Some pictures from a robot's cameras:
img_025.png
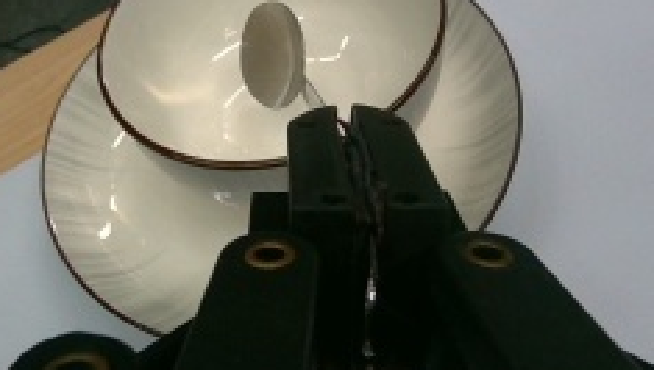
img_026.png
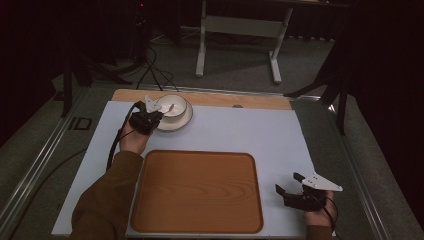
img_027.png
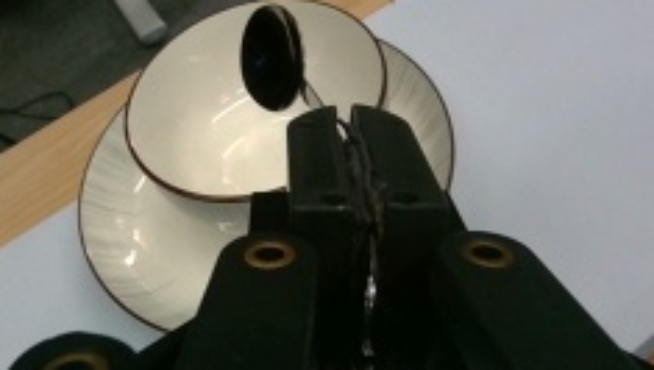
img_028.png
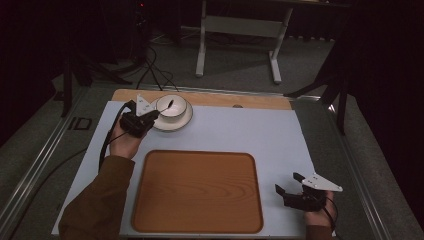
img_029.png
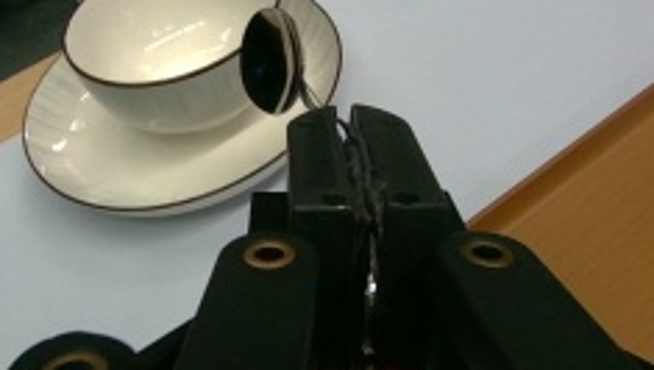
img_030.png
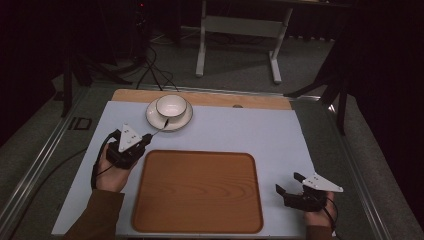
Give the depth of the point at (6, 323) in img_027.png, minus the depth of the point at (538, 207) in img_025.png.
0.072 meters

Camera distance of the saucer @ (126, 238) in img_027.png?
approx. 0.287 meters

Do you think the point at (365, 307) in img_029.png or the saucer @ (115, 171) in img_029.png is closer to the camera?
the point at (365, 307) in img_029.png

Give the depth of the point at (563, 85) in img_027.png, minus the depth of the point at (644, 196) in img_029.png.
0.043 meters

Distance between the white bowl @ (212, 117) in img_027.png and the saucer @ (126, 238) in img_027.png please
approx. 0.071 meters

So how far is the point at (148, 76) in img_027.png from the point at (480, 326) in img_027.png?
approx. 0.234 meters

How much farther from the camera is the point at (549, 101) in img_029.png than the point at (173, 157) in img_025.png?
0.148 meters

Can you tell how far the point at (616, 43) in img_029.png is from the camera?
approx. 0.332 meters

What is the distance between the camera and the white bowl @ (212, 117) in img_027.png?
approx. 0.293 meters

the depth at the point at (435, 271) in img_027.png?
approx. 0.078 meters

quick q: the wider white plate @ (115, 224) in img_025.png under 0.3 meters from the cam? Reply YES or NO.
YES

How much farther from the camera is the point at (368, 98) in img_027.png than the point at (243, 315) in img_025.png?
0.191 meters

